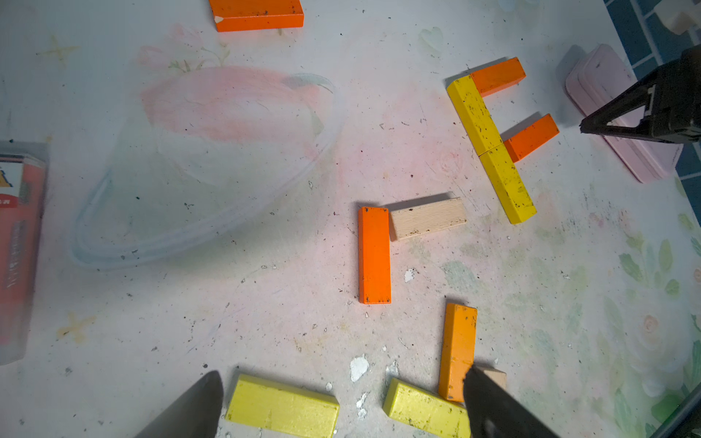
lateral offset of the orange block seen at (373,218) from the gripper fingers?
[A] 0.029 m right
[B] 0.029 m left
A
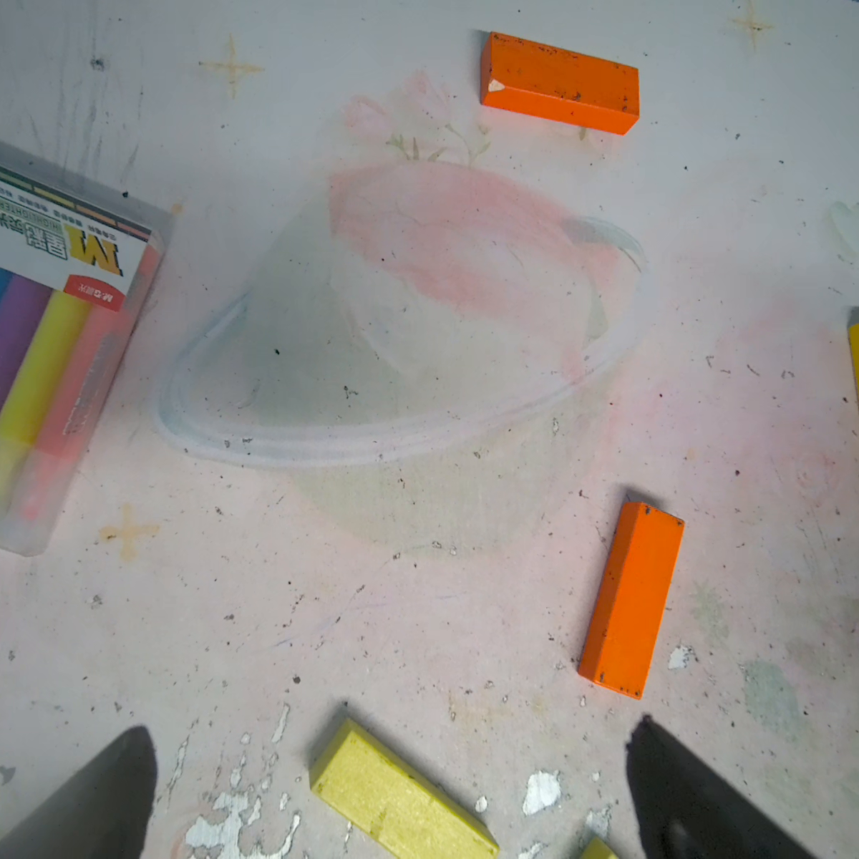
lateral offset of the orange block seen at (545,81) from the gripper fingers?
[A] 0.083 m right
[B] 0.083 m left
A
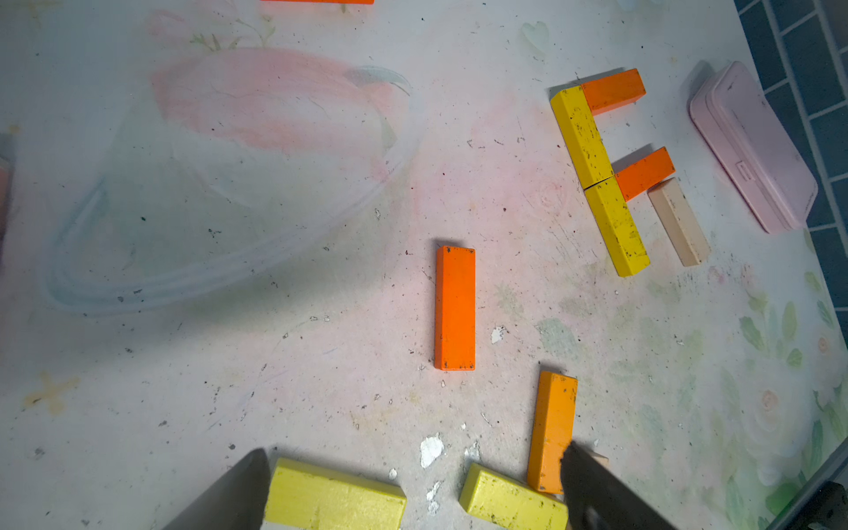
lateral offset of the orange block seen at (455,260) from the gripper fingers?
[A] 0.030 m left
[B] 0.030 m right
B
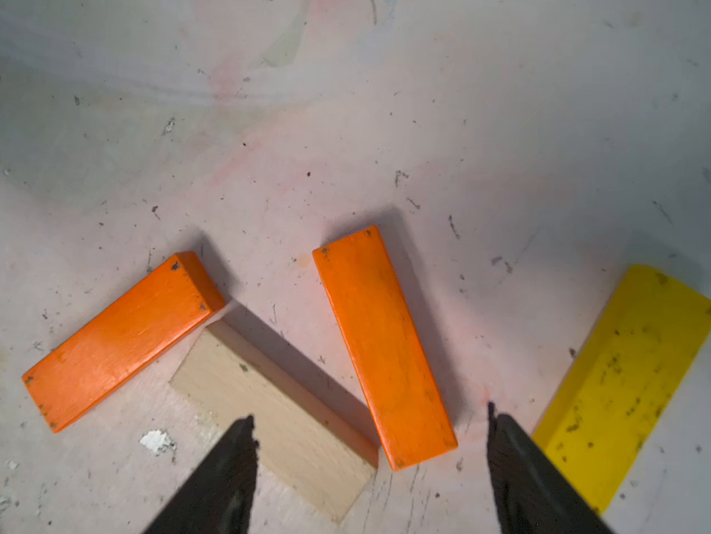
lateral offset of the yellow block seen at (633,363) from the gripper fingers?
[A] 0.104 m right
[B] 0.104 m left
A
